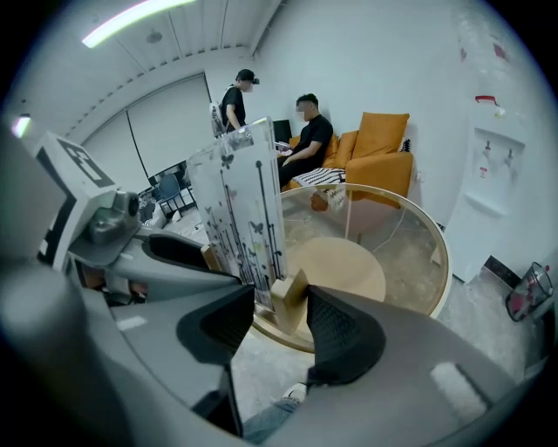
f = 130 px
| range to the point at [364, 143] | 2.5 feet. |
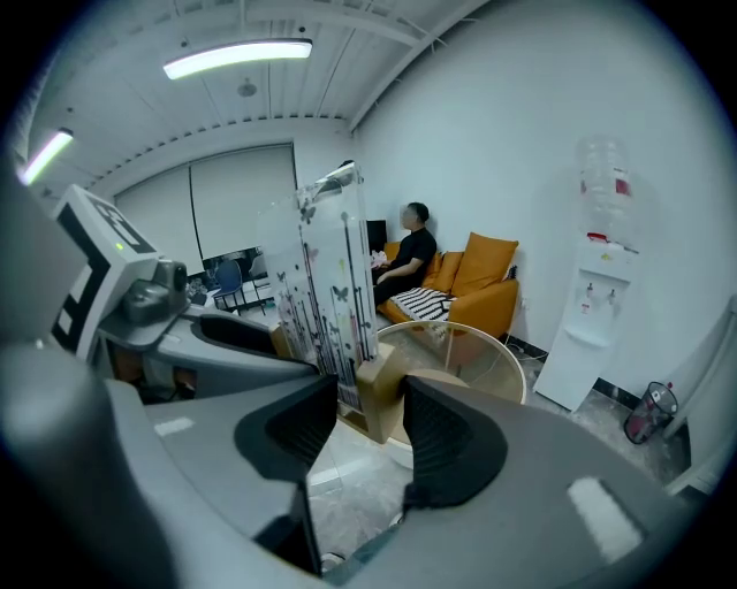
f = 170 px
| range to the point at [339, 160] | 7.9 feet. |
